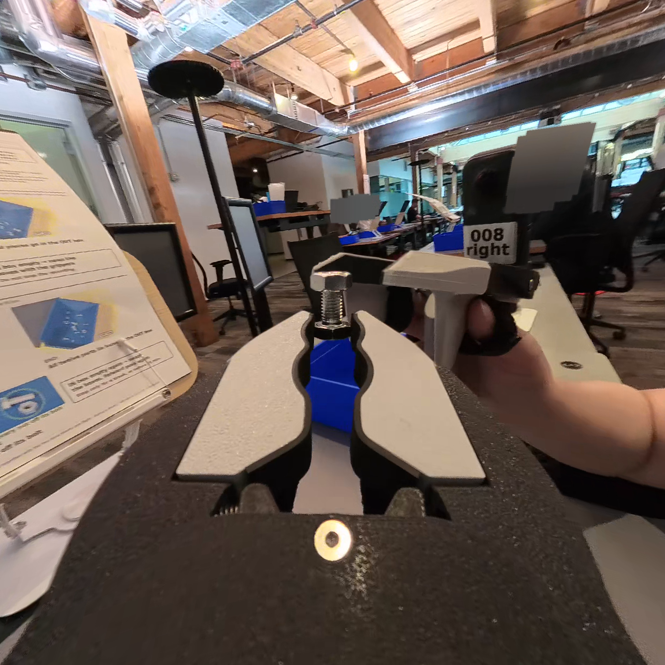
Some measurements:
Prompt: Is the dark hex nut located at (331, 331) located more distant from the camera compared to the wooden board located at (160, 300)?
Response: no

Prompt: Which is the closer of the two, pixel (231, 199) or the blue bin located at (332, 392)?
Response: blue bin located at (332, 392)

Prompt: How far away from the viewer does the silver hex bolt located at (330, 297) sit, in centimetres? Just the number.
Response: 12.9

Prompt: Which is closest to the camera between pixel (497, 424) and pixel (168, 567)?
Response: pixel (168, 567)

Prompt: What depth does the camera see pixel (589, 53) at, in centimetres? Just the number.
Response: 393.9

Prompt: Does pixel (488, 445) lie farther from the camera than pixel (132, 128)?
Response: no

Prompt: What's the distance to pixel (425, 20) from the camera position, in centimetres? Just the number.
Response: 402.6

